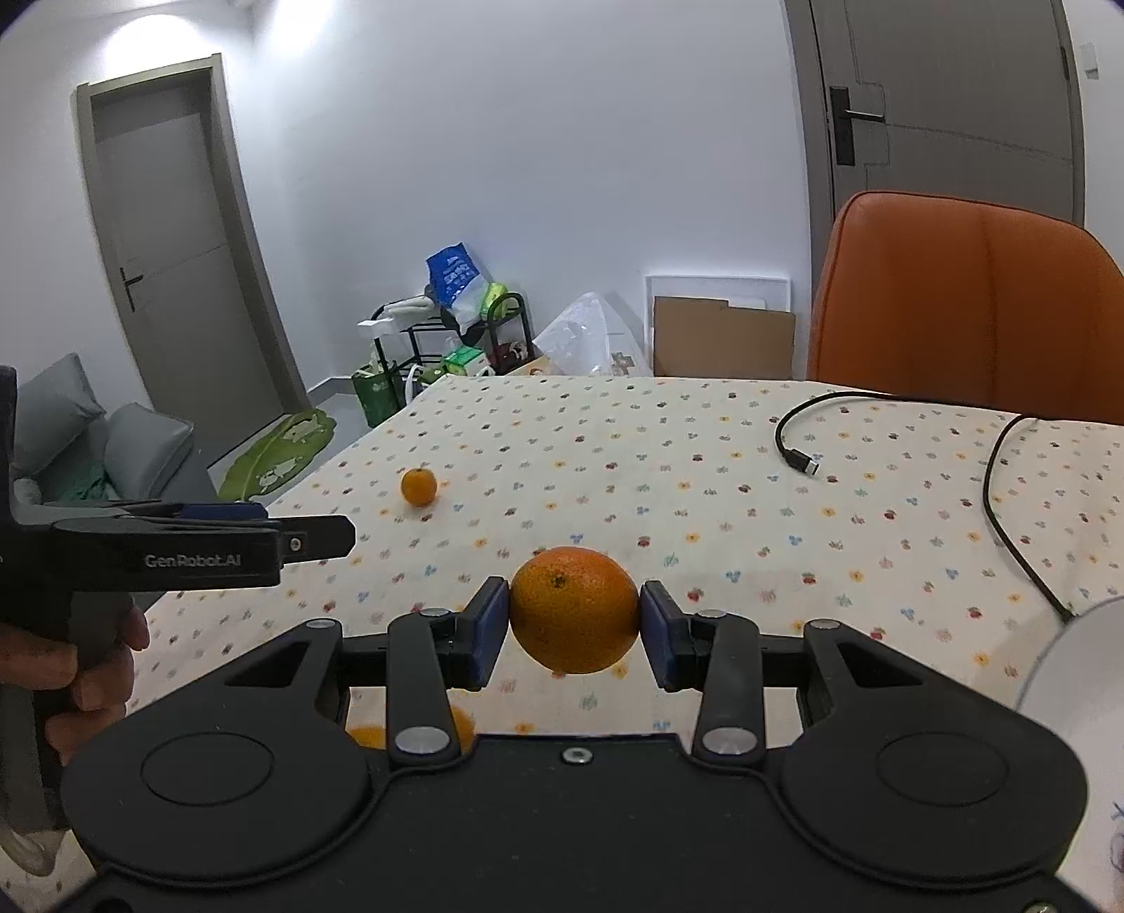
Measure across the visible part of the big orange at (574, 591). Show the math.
Actual size ≈ 3.2 cm
Edges: (574, 547), (574, 673)
Size in the image = 673 − 547 = 126 px
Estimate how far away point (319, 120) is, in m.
1.687
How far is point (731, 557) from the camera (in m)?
0.246
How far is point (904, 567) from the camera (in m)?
0.216
